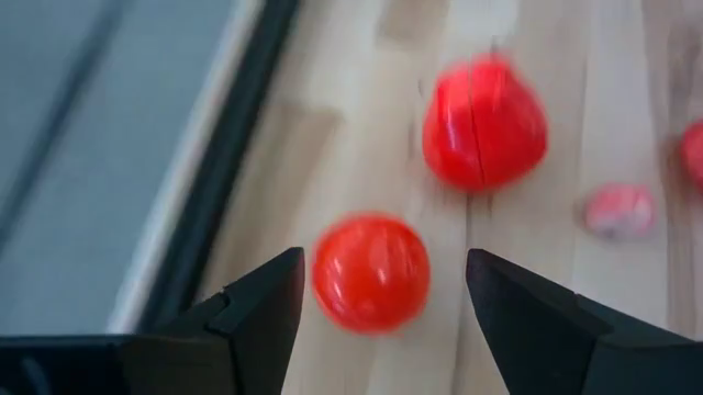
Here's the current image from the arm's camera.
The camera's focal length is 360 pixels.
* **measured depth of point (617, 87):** 8.1 inches.
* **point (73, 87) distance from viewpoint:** 9.3 inches.
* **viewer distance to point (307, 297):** 7.2 inches.
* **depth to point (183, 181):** 7.8 inches.
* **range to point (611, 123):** 7.9 inches.
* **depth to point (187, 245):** 7.3 inches.
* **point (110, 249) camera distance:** 7.8 inches.
